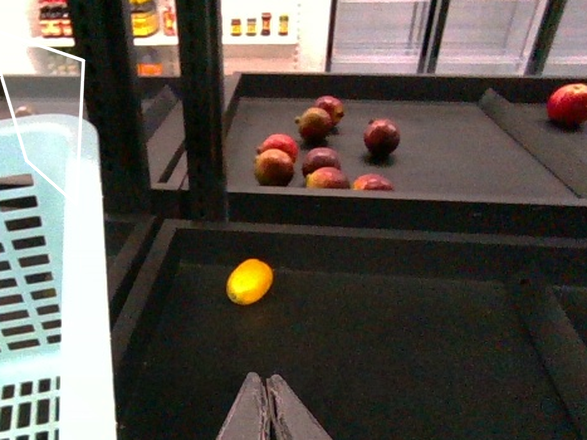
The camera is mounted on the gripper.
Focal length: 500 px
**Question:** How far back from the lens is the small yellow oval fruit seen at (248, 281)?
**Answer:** around 75.1 cm

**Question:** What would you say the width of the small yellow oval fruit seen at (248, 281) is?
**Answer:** around 8.3 cm

